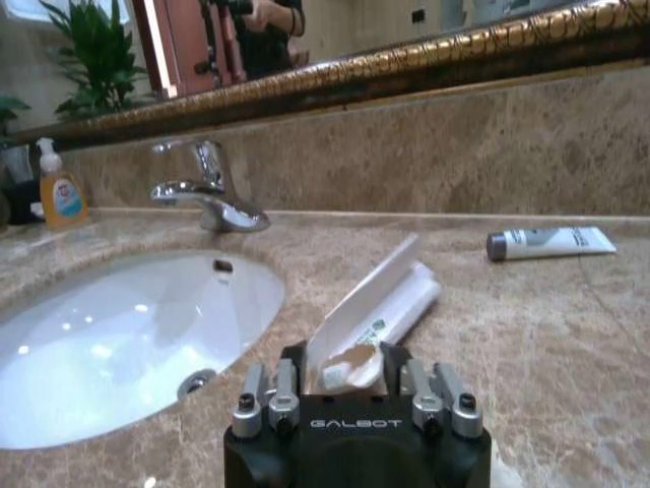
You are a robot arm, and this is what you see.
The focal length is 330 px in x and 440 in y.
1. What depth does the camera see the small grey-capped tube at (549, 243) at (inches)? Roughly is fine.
13 inches
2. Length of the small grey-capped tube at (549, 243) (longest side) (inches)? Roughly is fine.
5 inches
